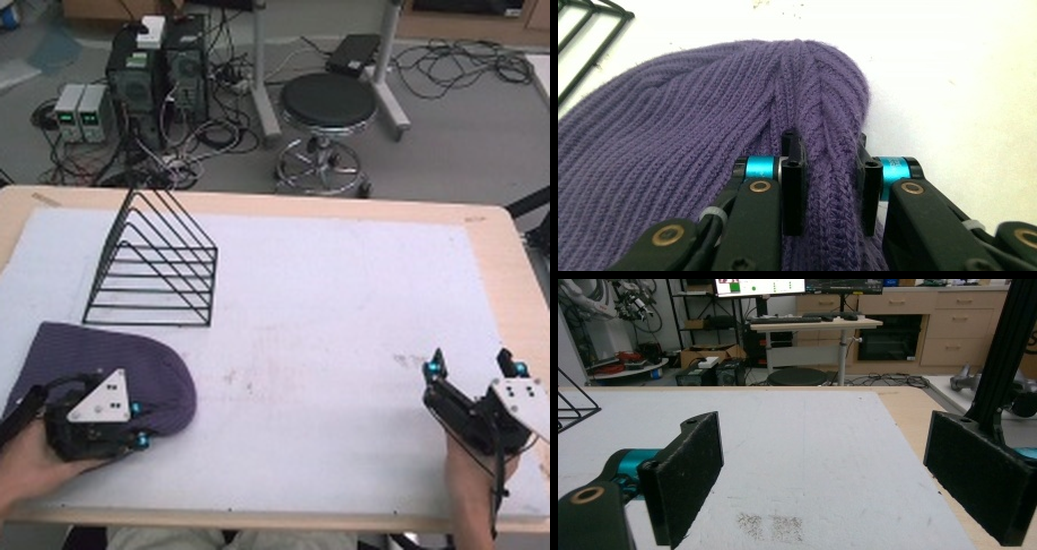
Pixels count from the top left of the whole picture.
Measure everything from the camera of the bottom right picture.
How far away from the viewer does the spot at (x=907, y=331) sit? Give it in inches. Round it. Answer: 99
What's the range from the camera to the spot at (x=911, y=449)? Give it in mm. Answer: 274
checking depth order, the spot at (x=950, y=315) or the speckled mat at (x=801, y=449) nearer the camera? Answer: speckled mat at (x=801, y=449)
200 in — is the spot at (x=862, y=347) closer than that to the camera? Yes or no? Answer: Yes.
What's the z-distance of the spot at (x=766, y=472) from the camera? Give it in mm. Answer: 244
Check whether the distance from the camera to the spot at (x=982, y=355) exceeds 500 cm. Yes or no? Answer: No.
